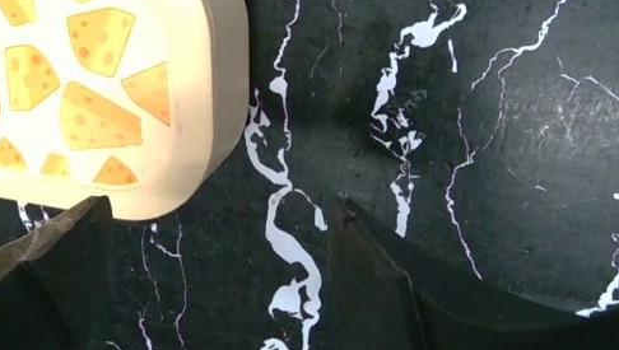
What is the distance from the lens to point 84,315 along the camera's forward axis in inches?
4.85

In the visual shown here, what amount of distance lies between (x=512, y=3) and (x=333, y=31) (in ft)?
0.194

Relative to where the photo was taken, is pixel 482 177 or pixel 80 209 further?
pixel 482 177

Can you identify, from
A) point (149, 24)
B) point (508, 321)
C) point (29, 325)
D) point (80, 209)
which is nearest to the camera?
point (508, 321)

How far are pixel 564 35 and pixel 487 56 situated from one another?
24mm

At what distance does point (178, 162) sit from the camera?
0.178m

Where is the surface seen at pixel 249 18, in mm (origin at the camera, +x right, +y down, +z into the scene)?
(-23, -59, 204)

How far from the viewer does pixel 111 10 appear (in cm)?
16.3

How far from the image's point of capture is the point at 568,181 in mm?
201

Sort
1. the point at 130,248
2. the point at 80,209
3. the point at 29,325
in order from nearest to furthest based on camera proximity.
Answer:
1. the point at 29,325
2. the point at 80,209
3. the point at 130,248

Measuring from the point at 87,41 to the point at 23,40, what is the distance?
26 millimetres

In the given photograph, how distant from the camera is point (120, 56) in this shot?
6.64 inches

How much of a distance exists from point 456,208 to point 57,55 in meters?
0.153

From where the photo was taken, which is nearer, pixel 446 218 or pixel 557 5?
pixel 557 5

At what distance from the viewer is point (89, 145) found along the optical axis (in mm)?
184

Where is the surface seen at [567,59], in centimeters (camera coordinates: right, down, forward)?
(8.2, -3.8, 18.6)

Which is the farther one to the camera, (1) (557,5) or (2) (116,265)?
(2) (116,265)

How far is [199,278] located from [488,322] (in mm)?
205

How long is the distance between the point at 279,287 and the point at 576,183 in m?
0.124

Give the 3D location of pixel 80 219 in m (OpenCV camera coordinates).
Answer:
(-0.051, 0.010, 0.119)

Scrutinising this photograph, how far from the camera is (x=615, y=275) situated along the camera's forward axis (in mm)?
210

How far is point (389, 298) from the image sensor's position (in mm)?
94

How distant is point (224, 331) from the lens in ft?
0.871
